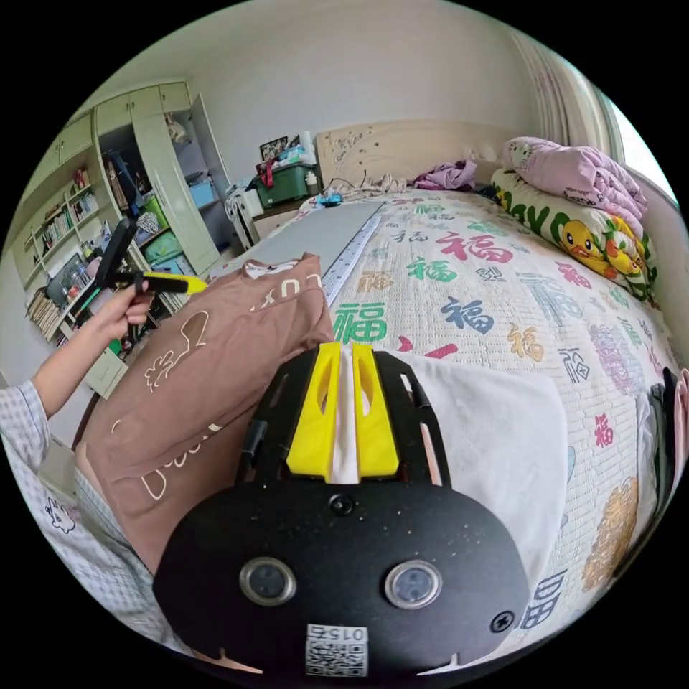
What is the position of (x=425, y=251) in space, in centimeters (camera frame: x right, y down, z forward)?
(23.6, -27.6, 51.1)

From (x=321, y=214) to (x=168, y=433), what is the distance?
133.2 centimetres

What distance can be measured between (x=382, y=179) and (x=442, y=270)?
1.522 meters

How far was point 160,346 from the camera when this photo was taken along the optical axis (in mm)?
459

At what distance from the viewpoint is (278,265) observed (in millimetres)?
600

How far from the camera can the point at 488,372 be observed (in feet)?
0.550

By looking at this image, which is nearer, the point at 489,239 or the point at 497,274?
the point at 497,274

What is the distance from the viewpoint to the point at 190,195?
167.3cm

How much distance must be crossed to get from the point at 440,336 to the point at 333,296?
9.80 inches

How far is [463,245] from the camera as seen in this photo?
20.15 inches

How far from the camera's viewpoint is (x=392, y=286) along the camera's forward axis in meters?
0.428

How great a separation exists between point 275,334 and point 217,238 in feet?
10.365

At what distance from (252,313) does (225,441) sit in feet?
0.950

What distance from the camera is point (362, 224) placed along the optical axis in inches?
30.90

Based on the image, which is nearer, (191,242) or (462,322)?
(462,322)

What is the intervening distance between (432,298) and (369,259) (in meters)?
0.242

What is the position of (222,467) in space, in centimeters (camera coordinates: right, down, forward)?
(-16.1, 15.8, 21.5)

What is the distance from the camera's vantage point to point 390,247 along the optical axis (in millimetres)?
565

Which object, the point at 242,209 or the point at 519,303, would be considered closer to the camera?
the point at 519,303

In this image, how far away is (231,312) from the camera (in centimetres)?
47.0

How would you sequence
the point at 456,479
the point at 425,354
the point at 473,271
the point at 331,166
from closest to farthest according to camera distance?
the point at 456,479
the point at 425,354
the point at 473,271
the point at 331,166

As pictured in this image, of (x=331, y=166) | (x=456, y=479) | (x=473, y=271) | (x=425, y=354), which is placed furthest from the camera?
(x=331, y=166)

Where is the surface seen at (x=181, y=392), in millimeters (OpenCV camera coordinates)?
(-311, 84, 311)
